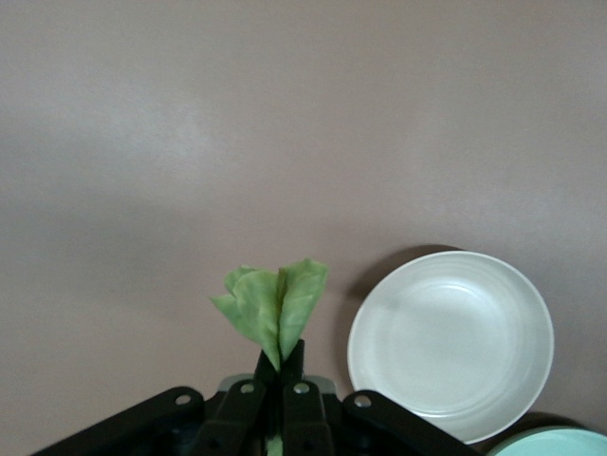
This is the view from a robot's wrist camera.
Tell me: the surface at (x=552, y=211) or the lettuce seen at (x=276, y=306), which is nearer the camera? The lettuce seen at (x=276, y=306)
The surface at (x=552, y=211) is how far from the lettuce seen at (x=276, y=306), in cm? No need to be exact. 34cm
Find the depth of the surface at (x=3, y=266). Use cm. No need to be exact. 36cm
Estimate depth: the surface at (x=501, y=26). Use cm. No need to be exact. 34cm
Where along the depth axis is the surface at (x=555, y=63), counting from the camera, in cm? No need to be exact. 34cm
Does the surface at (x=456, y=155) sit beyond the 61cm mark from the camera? No
